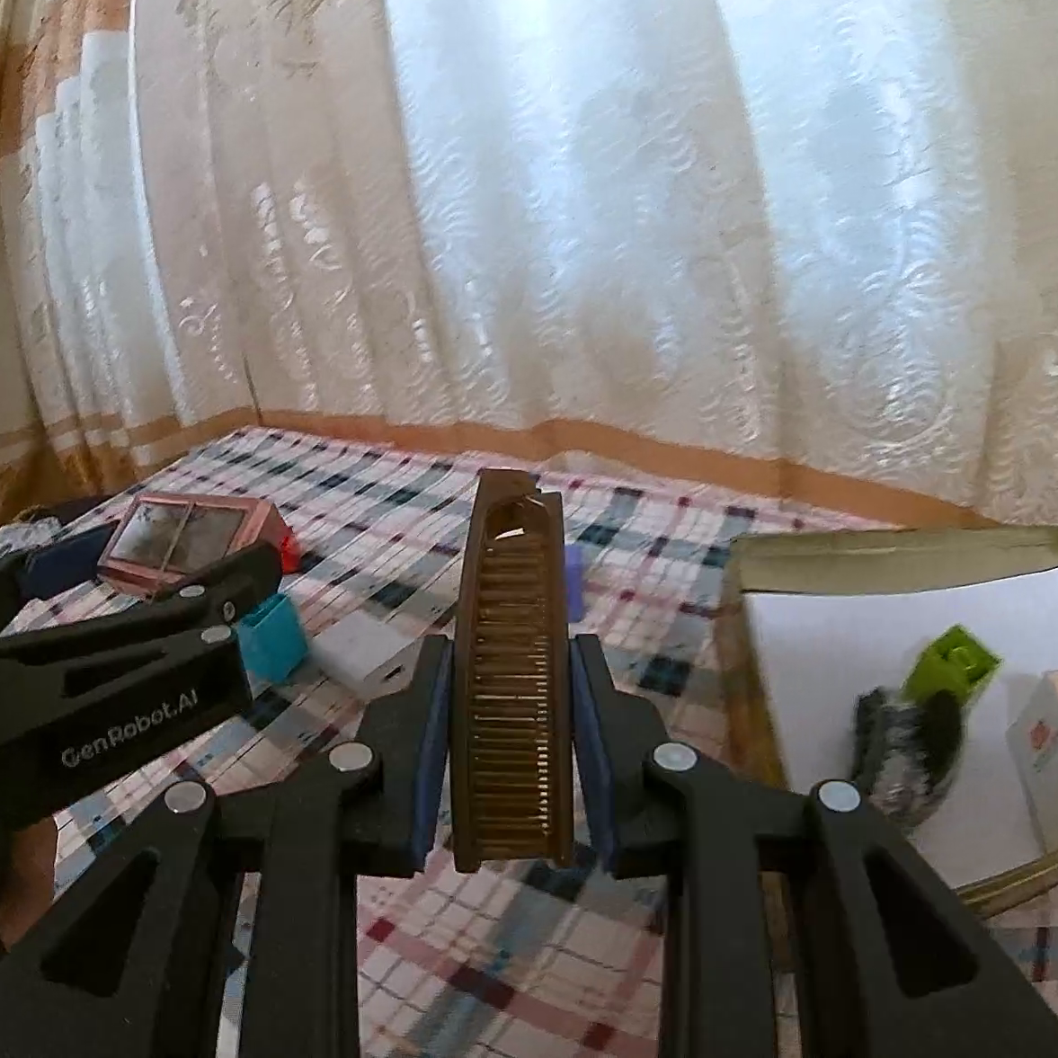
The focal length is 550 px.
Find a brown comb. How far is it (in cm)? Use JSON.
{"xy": [511, 784], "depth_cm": 9.5}
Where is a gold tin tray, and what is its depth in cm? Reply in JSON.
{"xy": [826, 561], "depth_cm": 25.9}
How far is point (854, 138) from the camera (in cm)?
22.3
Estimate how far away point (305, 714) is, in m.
0.247
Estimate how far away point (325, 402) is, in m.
0.575
